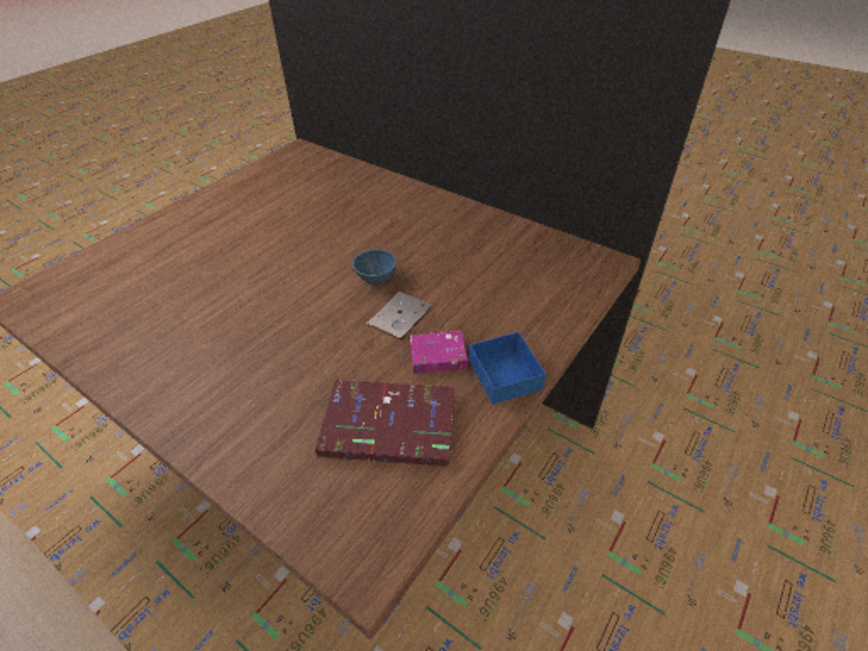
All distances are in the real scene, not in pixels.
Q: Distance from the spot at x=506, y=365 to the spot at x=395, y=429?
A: 9.8 inches
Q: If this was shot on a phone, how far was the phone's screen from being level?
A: 46°
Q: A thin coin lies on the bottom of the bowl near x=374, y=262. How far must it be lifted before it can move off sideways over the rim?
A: 1.6 inches
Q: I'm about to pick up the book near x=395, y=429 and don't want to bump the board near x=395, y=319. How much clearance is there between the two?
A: 4.8 inches
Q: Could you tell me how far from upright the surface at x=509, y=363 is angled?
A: 90°
